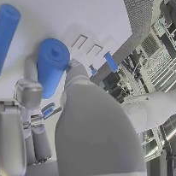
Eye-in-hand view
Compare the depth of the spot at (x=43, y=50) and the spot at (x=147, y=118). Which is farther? That's the spot at (x=147, y=118).
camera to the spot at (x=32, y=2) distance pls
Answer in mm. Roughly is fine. Maybe 69 mm.
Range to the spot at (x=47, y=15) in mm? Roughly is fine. Its depth is about 89 mm.
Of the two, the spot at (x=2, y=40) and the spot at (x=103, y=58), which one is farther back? The spot at (x=103, y=58) is further away.
